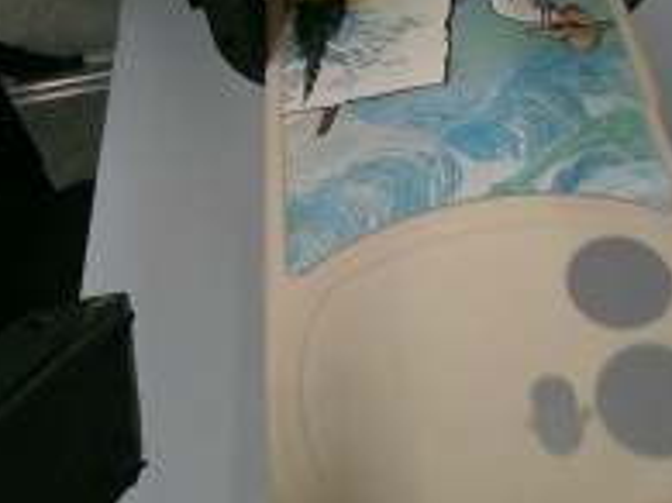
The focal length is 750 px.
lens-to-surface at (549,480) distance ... 10.7 cm
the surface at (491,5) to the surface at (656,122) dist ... 4.3 cm
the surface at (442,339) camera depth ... 12.0 cm
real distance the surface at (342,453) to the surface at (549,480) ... 3.2 cm
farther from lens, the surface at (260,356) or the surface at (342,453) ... the surface at (260,356)
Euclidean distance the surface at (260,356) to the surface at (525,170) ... 16.1 cm
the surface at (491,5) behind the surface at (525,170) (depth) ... 2.0 cm
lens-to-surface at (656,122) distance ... 12.9 cm
